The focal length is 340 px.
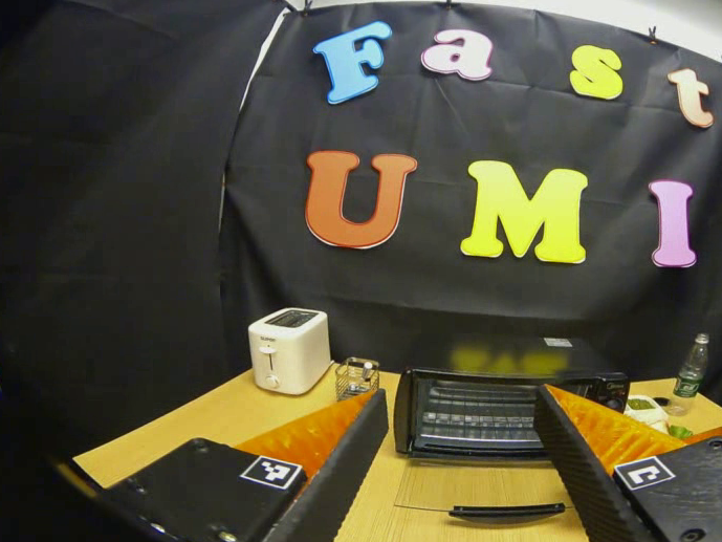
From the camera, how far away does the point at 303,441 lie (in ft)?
0.340

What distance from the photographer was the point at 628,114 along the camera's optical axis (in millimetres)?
639

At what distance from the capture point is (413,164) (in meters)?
0.819

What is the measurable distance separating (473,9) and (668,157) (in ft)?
2.716

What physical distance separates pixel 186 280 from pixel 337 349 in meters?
0.457

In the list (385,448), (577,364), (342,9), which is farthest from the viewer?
(342,9)

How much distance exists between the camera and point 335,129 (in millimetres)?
859

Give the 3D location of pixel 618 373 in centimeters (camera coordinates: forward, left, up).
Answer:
(33.3, -33.0, -17.1)

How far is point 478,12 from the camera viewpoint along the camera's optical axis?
71.6 centimetres

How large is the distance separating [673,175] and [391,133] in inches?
32.81

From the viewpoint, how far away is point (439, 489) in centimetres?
36.4

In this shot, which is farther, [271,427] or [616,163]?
[616,163]

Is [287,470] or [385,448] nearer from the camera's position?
[287,470]

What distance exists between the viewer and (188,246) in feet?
2.605

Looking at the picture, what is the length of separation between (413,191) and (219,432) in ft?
2.454

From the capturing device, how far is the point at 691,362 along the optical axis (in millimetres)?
374

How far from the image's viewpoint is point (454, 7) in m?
0.730

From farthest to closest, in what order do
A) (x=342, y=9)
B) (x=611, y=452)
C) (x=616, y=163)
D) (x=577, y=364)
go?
(x=342, y=9), (x=616, y=163), (x=577, y=364), (x=611, y=452)

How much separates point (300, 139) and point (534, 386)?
87.3 centimetres

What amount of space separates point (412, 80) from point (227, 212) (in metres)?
0.667

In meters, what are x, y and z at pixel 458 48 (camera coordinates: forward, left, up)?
(0.751, -0.227, 0.740)

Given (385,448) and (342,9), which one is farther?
(342,9)

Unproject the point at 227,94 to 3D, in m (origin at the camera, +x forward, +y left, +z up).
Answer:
(0.775, 0.424, 0.528)
